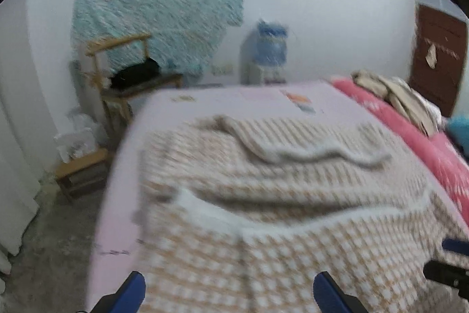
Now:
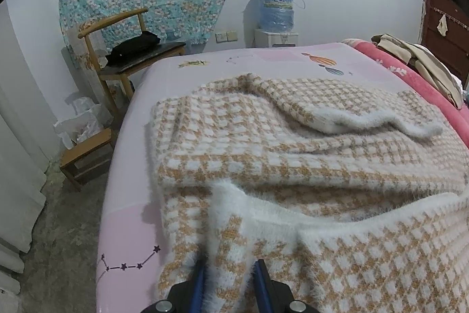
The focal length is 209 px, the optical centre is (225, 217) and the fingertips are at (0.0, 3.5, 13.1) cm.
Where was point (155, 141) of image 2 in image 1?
[145, 164]
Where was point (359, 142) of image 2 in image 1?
[300, 169]
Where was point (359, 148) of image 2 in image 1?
[300, 173]
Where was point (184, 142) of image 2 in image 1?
[165, 166]
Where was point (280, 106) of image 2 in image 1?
[242, 142]
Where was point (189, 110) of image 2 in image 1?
[171, 142]
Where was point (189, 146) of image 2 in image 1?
[168, 169]
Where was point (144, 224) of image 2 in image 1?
[132, 224]
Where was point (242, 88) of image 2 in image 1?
[217, 126]
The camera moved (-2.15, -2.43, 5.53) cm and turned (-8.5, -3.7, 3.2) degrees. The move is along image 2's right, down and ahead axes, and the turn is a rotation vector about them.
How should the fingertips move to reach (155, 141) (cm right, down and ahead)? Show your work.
In image 1: (145, 164)
Lens distortion: small
Without the rotation = (145, 164) rotated by (8.5, 3.7, -3.2) degrees = (153, 136)
Shift in y = 136 - 141 = -5 px, too small to triangulate
Depth by eye ≈ 17.7 cm
Right of the camera ≈ -6.5 cm
Down from the camera ≈ -7.0 cm
From the fingertips = (right, down, depth) - fingertips = (-6.5, -7.0, 17.7) - (0.0, 3.5, 13.1) = (-6.5, -10.5, 4.6) cm
Would closing now pinch that exact spot? no
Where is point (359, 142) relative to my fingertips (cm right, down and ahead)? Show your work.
In image 1: (300, 169)
Lens distortion: too large to triangulate
Depth by eye ≈ 14.1 cm
Right of the camera ≈ 11.2 cm
Down from the camera ≈ -6.2 cm
From the fingertips = (right, down, depth) - fingertips = (11.2, -6.2, 14.1) - (0.0, 3.5, 13.1) = (11.2, -9.7, 1.0) cm
Would closing now pinch that exact spot? no
